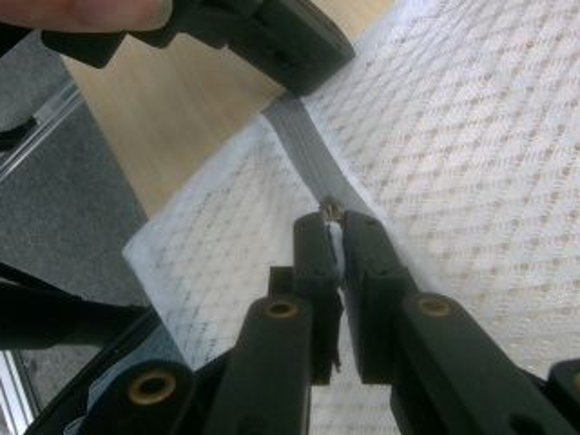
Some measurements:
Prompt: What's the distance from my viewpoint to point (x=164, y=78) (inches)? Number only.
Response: 7.2

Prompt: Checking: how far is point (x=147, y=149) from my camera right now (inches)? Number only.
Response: 7.1

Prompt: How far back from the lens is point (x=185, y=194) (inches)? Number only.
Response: 6.2

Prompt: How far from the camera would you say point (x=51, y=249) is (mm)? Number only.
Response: 1124

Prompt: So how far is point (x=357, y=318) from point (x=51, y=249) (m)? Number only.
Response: 1.255

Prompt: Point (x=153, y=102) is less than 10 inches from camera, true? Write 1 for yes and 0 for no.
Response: 1

